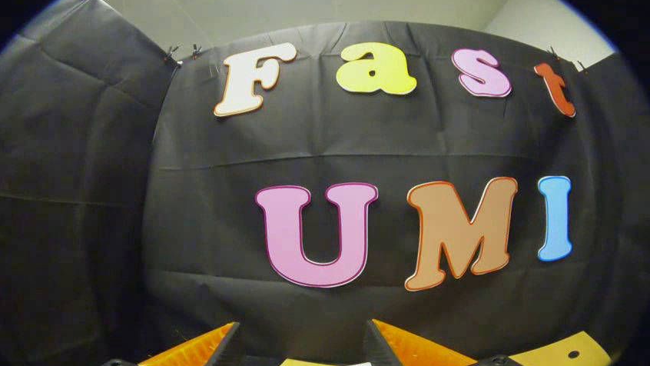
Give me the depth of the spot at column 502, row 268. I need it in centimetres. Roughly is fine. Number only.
48
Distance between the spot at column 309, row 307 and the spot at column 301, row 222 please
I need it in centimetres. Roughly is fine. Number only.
26
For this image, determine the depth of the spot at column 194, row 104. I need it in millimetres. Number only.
698
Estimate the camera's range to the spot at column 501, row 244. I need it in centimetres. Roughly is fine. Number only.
49
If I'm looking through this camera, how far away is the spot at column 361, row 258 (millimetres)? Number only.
542
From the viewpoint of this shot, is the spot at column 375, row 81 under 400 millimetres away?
No.
